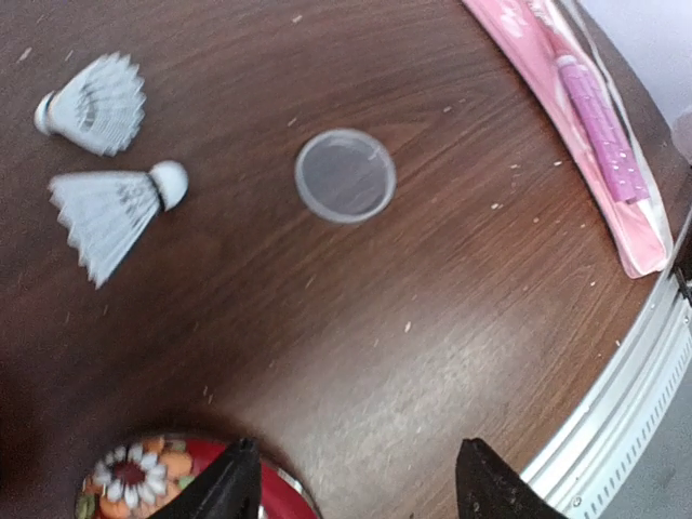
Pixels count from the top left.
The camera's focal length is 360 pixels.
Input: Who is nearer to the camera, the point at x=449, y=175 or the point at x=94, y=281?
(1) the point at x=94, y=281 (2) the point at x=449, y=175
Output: 1
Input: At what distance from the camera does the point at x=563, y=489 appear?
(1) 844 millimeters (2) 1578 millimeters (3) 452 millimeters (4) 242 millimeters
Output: 4
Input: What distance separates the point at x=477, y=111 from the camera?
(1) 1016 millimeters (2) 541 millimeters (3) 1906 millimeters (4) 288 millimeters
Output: 4
